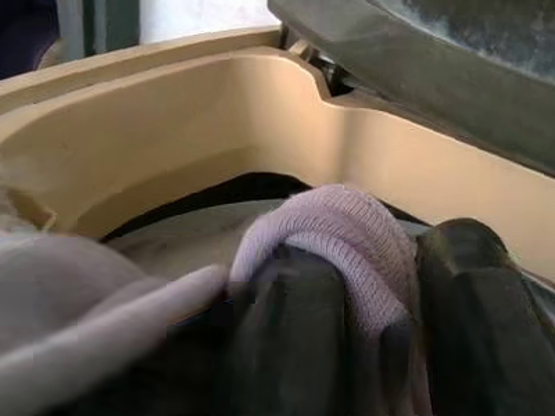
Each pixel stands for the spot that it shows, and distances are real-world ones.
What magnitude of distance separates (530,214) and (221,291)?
311mm

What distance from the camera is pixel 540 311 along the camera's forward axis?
0.230 ft

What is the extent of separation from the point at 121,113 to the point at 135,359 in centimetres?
28.7

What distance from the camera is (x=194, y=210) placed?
41.1 cm

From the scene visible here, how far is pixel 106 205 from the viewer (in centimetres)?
34.7

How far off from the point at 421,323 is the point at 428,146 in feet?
1.01

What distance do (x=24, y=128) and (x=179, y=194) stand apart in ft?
0.41

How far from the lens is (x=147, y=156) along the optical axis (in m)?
0.37

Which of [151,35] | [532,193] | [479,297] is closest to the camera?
[479,297]

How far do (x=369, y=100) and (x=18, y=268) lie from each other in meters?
0.33

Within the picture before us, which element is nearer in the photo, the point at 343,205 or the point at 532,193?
the point at 343,205

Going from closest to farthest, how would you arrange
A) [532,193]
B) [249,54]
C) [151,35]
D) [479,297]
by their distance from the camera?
[479,297]
[532,193]
[249,54]
[151,35]

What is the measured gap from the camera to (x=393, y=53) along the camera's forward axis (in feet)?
1.19

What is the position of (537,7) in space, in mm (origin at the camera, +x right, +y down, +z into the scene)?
(154, -119, 319)

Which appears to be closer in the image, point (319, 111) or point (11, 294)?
point (11, 294)

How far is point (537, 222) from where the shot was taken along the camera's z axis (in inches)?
13.49

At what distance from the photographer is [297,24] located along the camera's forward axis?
0.41 metres

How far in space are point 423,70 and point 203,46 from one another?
0.15 m

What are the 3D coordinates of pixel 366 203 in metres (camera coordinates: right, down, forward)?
(0.014, -0.001, 0.086)

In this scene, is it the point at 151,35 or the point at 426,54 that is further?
the point at 151,35

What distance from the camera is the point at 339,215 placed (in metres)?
0.08

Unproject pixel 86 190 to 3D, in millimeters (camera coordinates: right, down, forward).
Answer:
(-105, -10, 331)

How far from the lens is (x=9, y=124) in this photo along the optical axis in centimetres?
28.6
